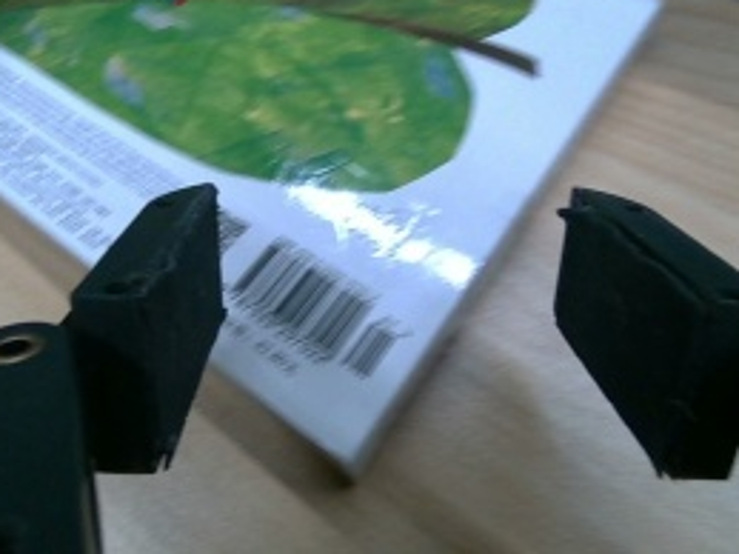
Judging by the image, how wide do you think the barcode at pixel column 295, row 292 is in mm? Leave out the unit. 13
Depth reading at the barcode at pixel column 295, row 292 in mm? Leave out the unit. 106
